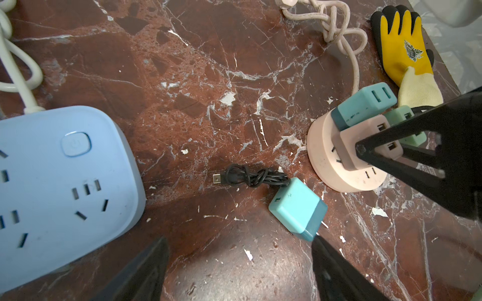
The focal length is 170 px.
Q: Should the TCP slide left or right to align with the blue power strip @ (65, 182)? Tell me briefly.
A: Pretty sure it's left.
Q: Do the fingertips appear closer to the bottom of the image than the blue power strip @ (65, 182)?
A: Yes.
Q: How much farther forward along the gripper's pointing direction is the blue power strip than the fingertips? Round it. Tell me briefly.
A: 3 cm.
